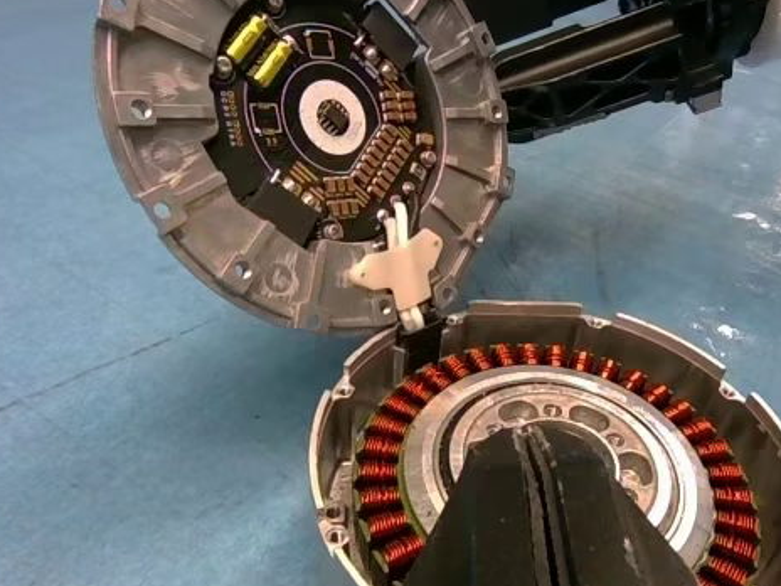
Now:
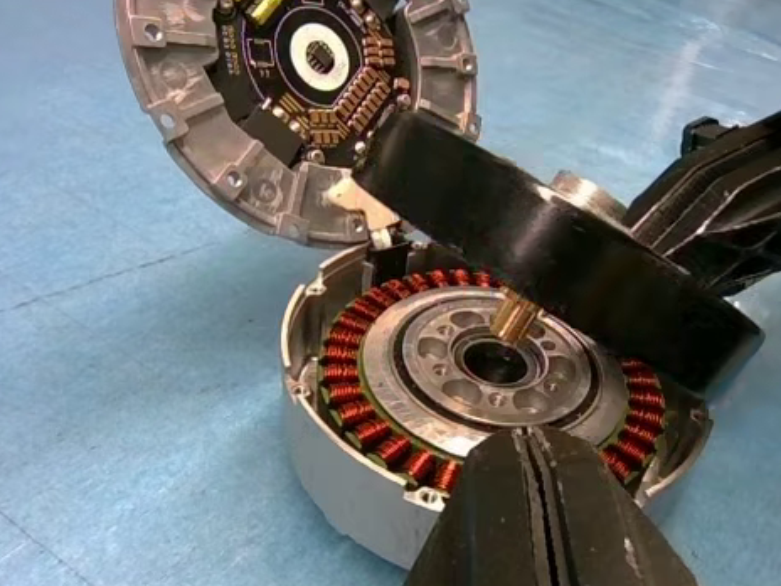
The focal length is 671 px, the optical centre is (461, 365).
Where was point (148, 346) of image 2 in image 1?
[141, 456]
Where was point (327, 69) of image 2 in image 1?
[341, 131]
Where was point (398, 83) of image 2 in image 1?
[420, 139]
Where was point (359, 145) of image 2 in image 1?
[381, 213]
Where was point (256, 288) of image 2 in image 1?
[265, 376]
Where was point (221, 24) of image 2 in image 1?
[219, 90]
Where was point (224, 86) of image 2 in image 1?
[226, 162]
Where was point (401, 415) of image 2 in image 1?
hidden
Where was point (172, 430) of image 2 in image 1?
[167, 569]
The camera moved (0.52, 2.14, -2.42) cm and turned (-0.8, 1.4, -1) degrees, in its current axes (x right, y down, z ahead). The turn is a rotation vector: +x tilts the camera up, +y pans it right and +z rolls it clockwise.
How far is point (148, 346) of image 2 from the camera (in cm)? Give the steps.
Match in image 1: (141, 456)
Lens distortion: small
Corrected for the turn = (141, 456) rotated by (0.8, -1.4, 1) degrees = (120, 442)
Parallax in y = 442 - 346 = 96 px
Pixels from centre = 442 - 365 = 77 px
Depth = (focal length × move down - pixels from centre × move ahead) / parallax = (671 × 2.14 - 77 × (-2.42)) / 96 = (1435.94 - (-186.34)) / 96 = 1622.28 / 96 = 16.9 cm
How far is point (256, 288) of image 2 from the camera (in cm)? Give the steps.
Match in image 1: (265, 376)
Lens distortion: small
Corrected for the turn = (265, 376) rotated by (0.8, -1.4, 1) degrees = (247, 363)
Parallax in y = 363 - 288 = 75 px
Pixels from centre = 363 - 365 = -2 px
Depth = (focal length × move down - pixels from centre × move ahead) / parallax = (671 × 2.14 - (-2) × (-2.42)) / 75 = (1435.94 - 4.84) / 75 = 1431.1 / 75 = 19.1 cm
